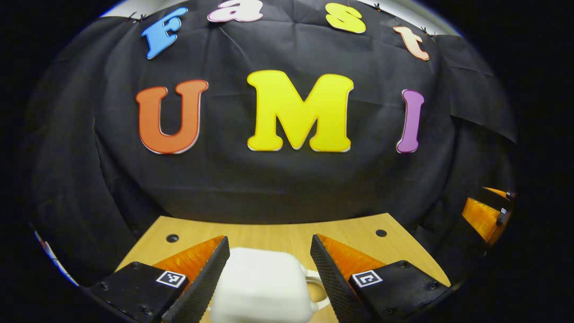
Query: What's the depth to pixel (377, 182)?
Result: 58.7 cm.
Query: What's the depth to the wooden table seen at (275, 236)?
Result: 53.6 cm.
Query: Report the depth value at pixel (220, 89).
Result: 43.8 cm.
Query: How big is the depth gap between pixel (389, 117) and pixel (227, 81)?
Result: 8.3 cm.
